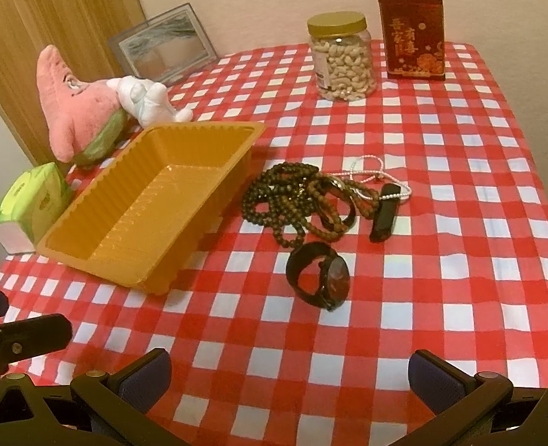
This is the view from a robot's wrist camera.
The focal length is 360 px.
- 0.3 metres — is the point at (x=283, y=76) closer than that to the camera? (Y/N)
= N
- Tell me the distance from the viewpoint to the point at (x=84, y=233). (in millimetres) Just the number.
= 444
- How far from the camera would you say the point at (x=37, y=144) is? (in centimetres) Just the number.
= 57.9
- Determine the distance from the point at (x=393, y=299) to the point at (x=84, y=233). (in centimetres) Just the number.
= 39.1
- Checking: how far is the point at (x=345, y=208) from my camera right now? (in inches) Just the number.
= 15.9
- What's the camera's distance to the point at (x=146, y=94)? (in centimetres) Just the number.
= 55.8
